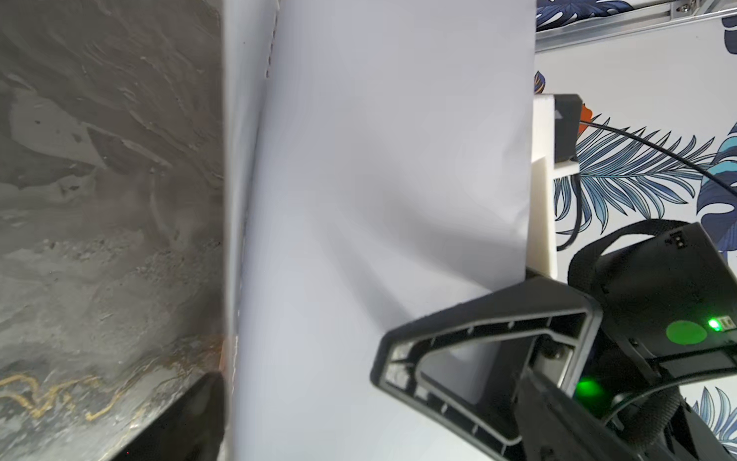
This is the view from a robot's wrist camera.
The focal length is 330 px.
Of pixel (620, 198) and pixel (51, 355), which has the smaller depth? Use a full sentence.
In this photo, of pixel (620, 198) and pixel (51, 355), the one closer to the camera is pixel (51, 355).
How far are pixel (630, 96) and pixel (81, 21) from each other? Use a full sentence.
As the crow flies, pixel (630, 96) to pixel (81, 21) is 767 millimetres.
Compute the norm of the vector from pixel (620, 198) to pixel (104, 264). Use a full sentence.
The Euclidean distance from pixel (620, 198) to pixel (104, 264) measures 750 millimetres.
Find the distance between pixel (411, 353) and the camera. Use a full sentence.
Pixel (411, 353) has a depth from the camera of 111 millimetres.
